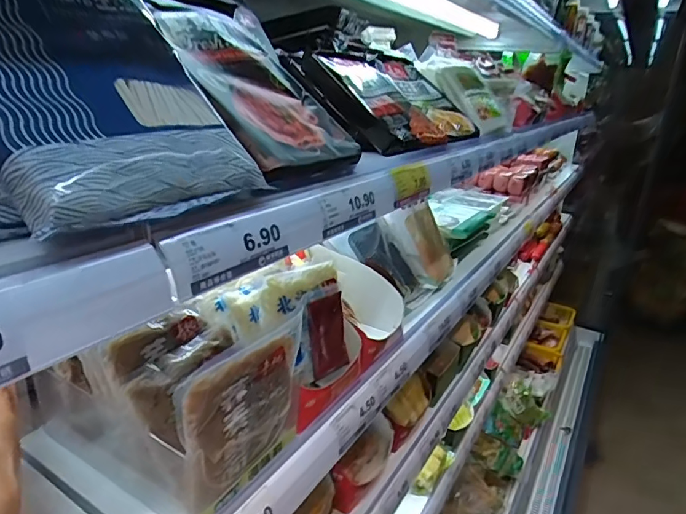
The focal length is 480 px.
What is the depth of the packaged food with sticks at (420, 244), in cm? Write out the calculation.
Opposite edges: (400, 208), (437, 287)
True size ≈ 15.3 cm
Size in the image = sqrt((437 - 400)^2 + (287 - 208)^2) = 87 px
Distance = focal length * true size / size in the image = 480 * 15.3 / 87 = 84.4 cm
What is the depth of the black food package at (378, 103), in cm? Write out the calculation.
Opposite edges: (284, 68), (478, 132)
True size ≈ 29.0 cm
Size in the image = sqrt((478 - 284)^2 + (132 - 68)^2) = 204 px
Distance = focal length * true size / size in the image = 480 * 29.0 / 204 = 68.2 cm
